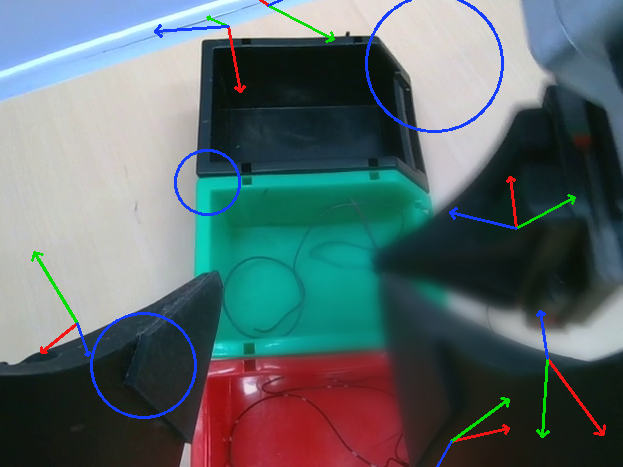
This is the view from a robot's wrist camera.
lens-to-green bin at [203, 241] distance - 261 millimeters
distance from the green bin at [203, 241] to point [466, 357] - 216 millimeters
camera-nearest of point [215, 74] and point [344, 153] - point [215, 74]
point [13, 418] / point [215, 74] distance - 299 millimeters
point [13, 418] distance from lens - 52 millimeters
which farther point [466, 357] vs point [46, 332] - point [46, 332]
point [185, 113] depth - 380 millimeters
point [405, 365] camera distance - 110 millimeters
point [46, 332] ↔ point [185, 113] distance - 223 millimeters
